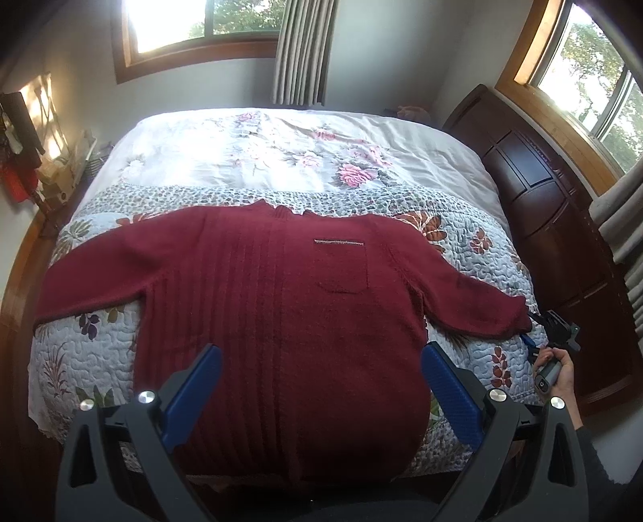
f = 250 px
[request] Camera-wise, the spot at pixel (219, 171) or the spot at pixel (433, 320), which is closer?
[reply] the spot at pixel (433, 320)
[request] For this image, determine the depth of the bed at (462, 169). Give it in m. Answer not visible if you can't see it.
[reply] approx. 0.909 metres
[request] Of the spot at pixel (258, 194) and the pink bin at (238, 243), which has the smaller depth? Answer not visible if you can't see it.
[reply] not visible
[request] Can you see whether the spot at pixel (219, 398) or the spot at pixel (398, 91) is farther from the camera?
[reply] the spot at pixel (398, 91)
